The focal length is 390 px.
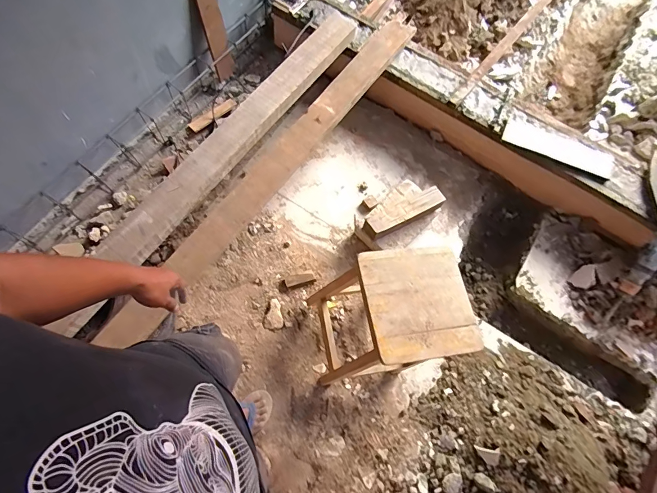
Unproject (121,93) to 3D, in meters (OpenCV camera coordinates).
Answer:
(-0.877, -0.648, 1.585)

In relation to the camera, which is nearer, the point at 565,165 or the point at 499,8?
the point at 565,165

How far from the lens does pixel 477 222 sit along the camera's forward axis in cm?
188.5

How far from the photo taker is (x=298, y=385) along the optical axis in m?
1.378

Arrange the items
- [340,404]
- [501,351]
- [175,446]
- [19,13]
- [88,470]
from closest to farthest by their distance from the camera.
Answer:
[88,470] → [175,446] → [19,13] → [340,404] → [501,351]

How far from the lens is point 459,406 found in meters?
1.433

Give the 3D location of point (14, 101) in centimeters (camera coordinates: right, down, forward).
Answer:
(-102.7, -47.6, 119.8)

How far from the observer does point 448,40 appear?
7.068 feet

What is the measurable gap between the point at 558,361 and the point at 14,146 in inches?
91.85

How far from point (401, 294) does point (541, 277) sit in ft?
3.202

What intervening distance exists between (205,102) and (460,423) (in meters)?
1.779

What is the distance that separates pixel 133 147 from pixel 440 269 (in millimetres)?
1490

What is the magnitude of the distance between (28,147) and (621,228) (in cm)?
232.3

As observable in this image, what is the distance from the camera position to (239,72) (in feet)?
6.618

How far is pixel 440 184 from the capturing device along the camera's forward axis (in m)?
1.818

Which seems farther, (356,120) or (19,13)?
(356,120)

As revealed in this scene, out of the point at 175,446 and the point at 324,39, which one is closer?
the point at 175,446

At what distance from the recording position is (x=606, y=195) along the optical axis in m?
1.656

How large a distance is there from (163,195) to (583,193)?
1.683m

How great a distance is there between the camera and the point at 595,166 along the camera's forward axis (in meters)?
1.654

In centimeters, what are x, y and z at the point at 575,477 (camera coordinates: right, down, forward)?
(76.8, 72.2, 129.1)

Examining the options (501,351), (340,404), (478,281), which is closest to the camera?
(340,404)

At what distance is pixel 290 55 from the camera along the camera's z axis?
1.674 metres
